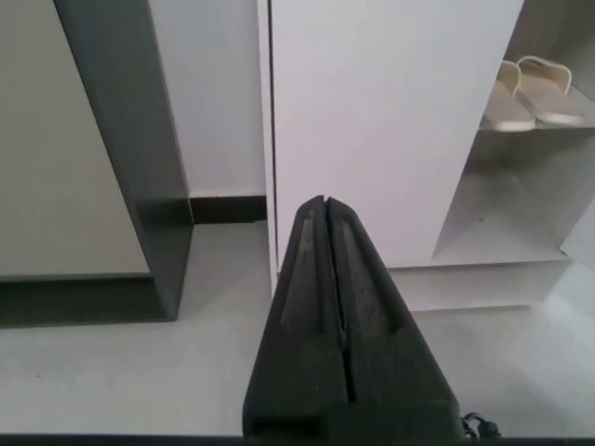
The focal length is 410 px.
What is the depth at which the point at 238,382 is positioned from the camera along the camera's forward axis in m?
0.63

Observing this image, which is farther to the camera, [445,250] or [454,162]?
[445,250]

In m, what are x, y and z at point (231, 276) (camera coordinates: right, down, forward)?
(-0.129, 0.105, 0.787)

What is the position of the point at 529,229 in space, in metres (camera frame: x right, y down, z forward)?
(0.391, 0.012, 0.684)

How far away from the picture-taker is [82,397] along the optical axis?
0.61m

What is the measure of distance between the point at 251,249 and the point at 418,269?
0.34 m

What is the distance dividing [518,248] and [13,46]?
0.72m

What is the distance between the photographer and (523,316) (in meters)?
0.73

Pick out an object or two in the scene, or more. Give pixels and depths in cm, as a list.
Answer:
- pale floor (83, 371): 64.3 cm
- cream slippers (536, 92): 58.5 cm

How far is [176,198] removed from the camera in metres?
0.75

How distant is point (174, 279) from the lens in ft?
2.32

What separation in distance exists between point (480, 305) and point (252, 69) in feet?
1.86

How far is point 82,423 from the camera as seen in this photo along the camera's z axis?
583 mm

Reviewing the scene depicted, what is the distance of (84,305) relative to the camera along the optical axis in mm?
700

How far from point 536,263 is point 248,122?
0.55m

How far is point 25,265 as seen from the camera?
0.59m

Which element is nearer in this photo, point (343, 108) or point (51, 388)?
point (343, 108)

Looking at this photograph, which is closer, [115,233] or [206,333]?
[115,233]
